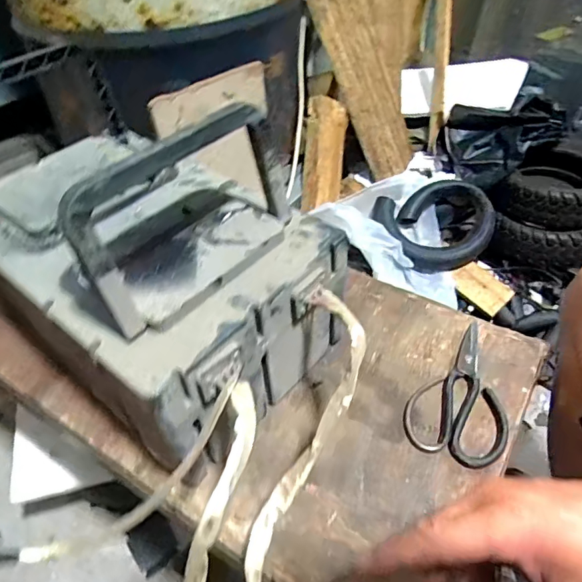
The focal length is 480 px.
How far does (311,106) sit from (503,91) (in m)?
0.482

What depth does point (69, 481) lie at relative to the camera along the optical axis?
72.7 cm

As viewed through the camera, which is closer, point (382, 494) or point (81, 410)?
point (382, 494)

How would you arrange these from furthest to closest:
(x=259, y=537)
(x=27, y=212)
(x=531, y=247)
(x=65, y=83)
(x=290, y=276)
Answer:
(x=531, y=247), (x=65, y=83), (x=27, y=212), (x=290, y=276), (x=259, y=537)

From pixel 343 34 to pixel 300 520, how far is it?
3.183 feet

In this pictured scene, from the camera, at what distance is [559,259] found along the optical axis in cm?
102.6

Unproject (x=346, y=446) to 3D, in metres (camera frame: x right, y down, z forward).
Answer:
(0.051, 0.144, 0.449)

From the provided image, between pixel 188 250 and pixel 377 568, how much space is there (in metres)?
0.272

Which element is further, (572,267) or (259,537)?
(572,267)

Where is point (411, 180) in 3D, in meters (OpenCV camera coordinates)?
(0.262, -0.240, 1.051)

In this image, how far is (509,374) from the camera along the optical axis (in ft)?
1.634

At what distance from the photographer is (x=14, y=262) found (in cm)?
42.5

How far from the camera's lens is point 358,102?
105.5 centimetres

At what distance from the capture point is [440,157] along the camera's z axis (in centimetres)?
108.0

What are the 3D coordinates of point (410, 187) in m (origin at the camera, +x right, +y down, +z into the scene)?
(0.259, -0.223, 1.045)

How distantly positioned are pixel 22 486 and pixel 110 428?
0.362m

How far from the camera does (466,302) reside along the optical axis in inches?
37.35

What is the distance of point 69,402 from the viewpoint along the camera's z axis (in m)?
0.499

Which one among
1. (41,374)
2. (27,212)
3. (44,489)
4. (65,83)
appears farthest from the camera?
(65,83)

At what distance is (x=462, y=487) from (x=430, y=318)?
199mm

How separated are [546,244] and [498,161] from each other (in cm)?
20.0

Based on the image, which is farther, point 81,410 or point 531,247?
point 531,247

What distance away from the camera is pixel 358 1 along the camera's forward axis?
103.5 centimetres
